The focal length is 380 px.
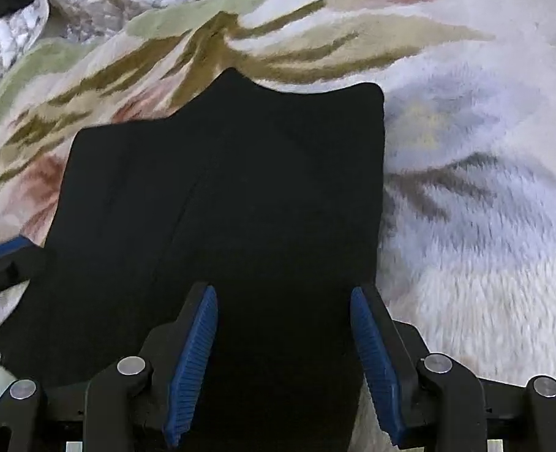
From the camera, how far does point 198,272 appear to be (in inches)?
6.00

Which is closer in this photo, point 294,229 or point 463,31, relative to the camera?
point 294,229

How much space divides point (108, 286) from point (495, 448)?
6.84 inches

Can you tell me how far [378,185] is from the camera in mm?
155

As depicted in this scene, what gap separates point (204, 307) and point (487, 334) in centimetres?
9.5

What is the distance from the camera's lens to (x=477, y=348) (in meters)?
0.112

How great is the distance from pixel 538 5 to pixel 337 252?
22.3 centimetres

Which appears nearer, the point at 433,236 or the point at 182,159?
the point at 433,236

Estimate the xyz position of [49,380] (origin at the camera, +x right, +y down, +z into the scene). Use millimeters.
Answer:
(-114, 80, 152)

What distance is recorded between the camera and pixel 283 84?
247 millimetres

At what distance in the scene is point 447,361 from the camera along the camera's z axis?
0.076m

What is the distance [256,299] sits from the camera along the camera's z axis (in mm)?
140

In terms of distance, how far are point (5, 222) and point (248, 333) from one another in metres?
0.318

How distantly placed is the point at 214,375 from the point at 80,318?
80 millimetres

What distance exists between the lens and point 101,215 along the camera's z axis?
19.3cm

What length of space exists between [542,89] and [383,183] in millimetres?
105

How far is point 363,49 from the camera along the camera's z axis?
0.217 metres

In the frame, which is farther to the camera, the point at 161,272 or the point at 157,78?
the point at 157,78

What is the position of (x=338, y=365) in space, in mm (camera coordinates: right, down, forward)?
(20, 48, 121)

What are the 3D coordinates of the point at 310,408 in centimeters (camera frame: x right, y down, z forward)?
(1.1, 6.2, 11.7)

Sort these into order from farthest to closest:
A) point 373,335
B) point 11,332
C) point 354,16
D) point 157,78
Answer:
point 157,78 > point 354,16 > point 11,332 > point 373,335

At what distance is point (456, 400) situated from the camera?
0.208ft

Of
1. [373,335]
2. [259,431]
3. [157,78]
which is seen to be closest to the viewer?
[373,335]
